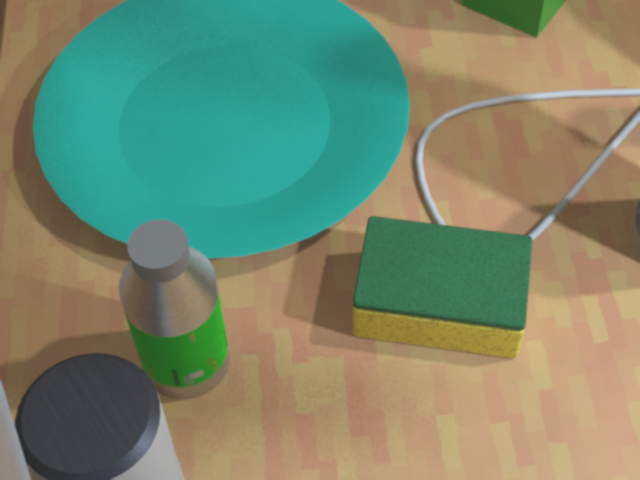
what is distance of the plate at (x=222, y=119) to the camera
A. 121.9 cm
B. 197.5 cm
C. 319.9 cm
D. 75.2 cm
D. 75.2 cm

What distance separates the sponge at (x=443, y=286) from the camera?
A. 63.0 cm
B. 41.7 cm
A. 63.0 cm

Which sits in front relative to the camera, the bottle at (x=174, y=311) or the spot at pixel (x=67, y=121)?
A. the spot at pixel (x=67, y=121)
B. the bottle at (x=174, y=311)
B. the bottle at (x=174, y=311)

